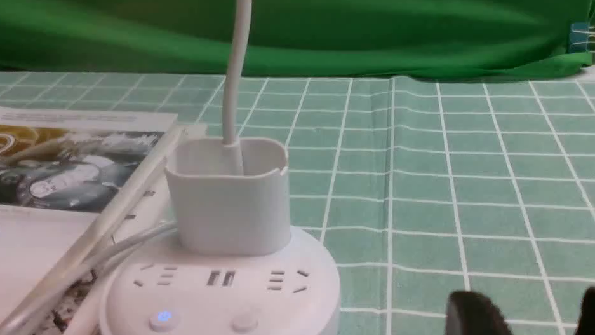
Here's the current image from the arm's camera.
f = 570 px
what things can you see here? white power strip, white plug-like block, cables, printed pages, green cloth, gripper fingers
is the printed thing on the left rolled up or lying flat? lying flat
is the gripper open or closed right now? open
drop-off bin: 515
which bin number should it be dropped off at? it should go to bin 515.
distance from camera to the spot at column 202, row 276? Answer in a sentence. Relative to the camera, the spot at column 202, row 276 sits at a depth of 13.0in.
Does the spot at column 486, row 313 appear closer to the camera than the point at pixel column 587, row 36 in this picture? Yes
